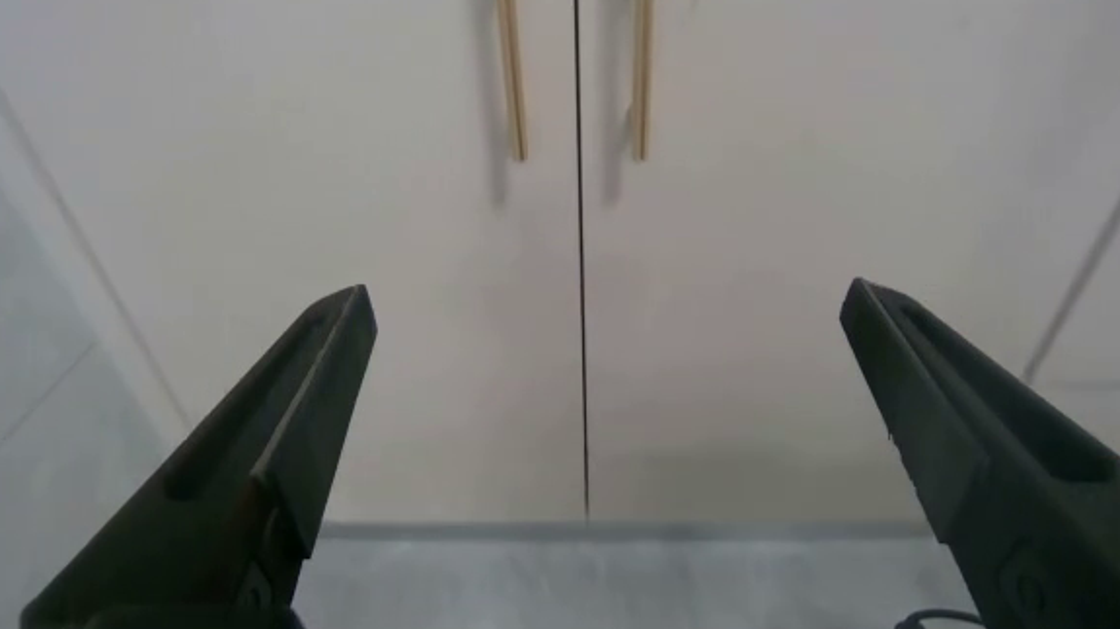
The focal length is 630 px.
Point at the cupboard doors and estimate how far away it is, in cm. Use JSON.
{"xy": [762, 265], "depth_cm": 48.1}
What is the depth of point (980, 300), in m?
0.497
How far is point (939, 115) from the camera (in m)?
0.405
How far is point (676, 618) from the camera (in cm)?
72.4
